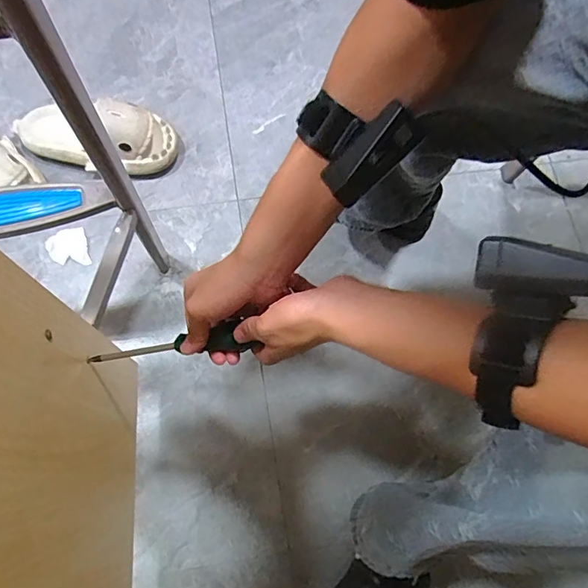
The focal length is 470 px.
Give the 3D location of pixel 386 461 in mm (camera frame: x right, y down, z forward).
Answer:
(141, 261, 726)

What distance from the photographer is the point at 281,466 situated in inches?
28.22

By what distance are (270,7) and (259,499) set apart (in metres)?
0.934

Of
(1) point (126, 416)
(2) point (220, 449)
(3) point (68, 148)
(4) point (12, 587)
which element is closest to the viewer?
(4) point (12, 587)

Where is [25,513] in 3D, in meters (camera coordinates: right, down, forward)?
(-0.196, 0.161, 0.324)

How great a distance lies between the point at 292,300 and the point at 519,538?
0.240 meters

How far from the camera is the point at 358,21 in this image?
0.355 meters

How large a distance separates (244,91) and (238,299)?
25.90 inches

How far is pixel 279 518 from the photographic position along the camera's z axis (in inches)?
27.04

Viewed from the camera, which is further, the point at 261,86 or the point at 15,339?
the point at 261,86

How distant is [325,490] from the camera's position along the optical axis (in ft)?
2.326

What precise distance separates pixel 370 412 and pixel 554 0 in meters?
0.553

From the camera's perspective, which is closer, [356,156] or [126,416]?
[356,156]

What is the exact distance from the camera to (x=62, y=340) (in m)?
0.418

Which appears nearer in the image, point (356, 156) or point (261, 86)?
point (356, 156)

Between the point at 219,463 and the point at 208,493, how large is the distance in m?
0.046

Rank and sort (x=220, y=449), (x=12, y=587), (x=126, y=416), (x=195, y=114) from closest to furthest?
(x=12, y=587) < (x=126, y=416) < (x=220, y=449) < (x=195, y=114)

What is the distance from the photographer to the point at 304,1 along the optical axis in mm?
1012

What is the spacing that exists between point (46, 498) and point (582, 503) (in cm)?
38.5

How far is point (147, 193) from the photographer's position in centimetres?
85.3

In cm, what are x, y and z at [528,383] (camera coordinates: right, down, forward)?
(12.9, 5.0, 26.9)

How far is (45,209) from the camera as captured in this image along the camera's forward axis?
1.791 feet

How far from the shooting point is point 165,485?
2.258 feet
